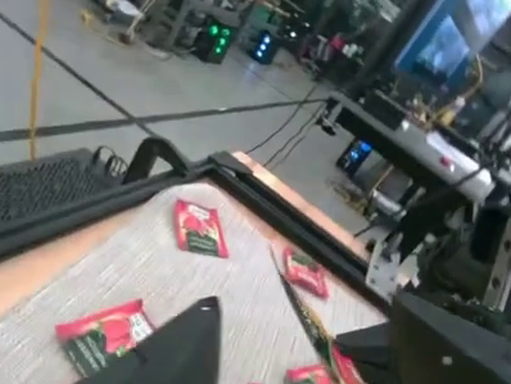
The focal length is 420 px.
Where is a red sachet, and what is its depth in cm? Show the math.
Pixel: (303, 271)
Edges: (283, 261), (325, 282)
Span in pixels = √((325 - 283)² + (282 - 261)²) = 47 px
Real span ≈ 6.6 cm
Distance = focal length × real span / span in pixels = 420 × 6.6 / 47 = 59.0 cm
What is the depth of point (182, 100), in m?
3.34
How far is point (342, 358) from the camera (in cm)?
21.1
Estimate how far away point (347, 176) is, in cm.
404.1
